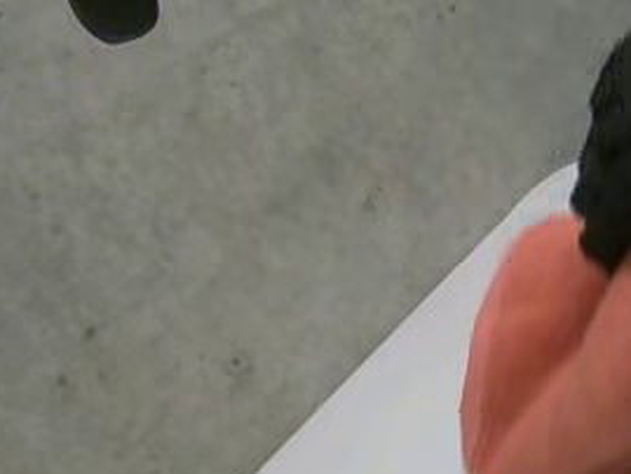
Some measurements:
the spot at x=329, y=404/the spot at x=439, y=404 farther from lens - the spot at x=329, y=404
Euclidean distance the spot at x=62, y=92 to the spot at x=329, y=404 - 322mm
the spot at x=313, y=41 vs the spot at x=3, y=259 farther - the spot at x=313, y=41
